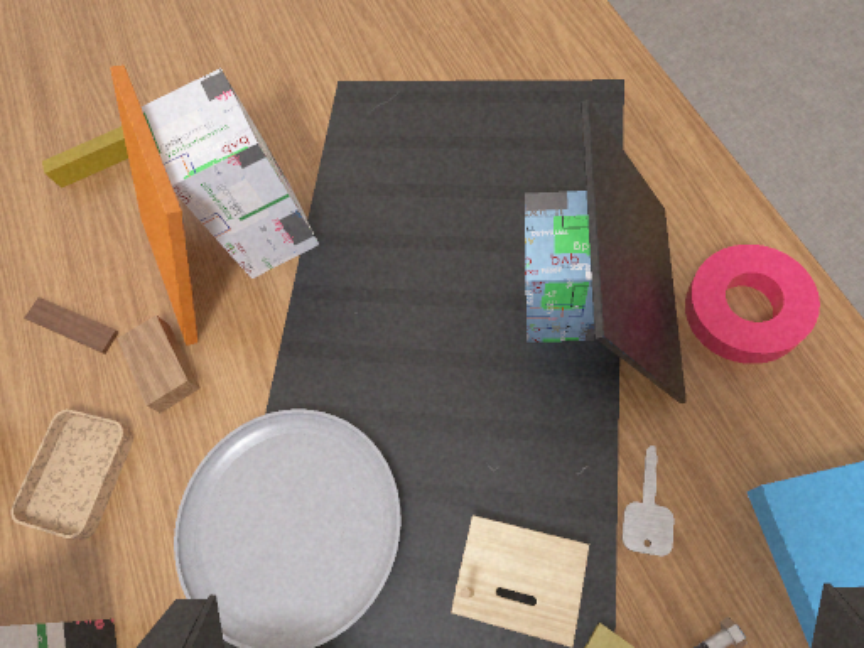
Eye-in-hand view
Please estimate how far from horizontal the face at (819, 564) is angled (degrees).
0°
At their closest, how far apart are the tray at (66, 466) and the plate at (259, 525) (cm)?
5.4 cm
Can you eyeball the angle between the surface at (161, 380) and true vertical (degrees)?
90°
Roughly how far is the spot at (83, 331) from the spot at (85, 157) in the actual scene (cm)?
14.1 cm
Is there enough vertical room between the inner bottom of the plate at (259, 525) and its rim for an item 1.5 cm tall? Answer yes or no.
no
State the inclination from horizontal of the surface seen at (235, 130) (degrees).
0°
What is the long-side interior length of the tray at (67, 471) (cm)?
7.0 cm
